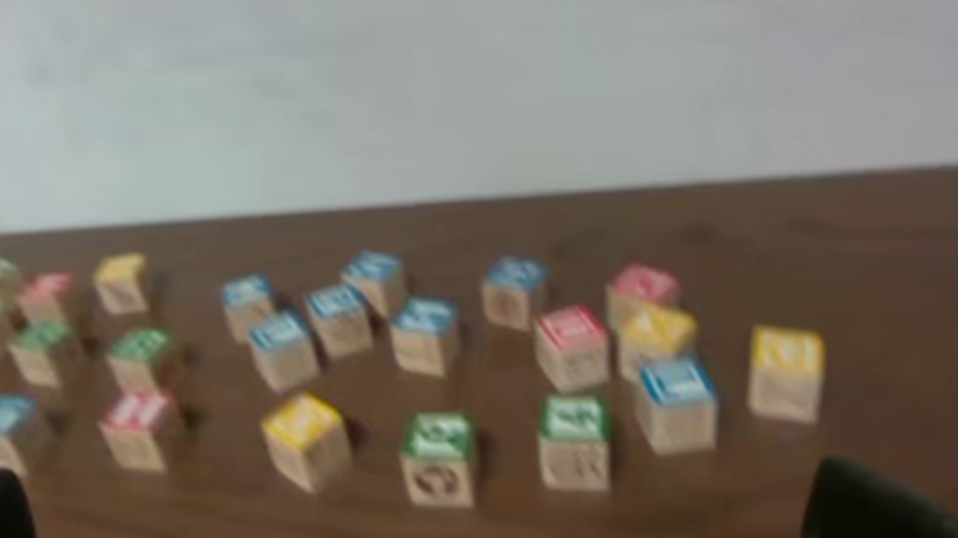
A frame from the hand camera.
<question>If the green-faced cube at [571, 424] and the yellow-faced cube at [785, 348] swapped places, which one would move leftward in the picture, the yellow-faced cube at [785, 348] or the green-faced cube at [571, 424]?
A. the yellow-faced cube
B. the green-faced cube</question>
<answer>A. the yellow-faced cube</answer>
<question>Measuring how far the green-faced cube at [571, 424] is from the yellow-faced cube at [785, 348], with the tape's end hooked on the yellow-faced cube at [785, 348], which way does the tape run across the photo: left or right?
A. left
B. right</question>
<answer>A. left</answer>
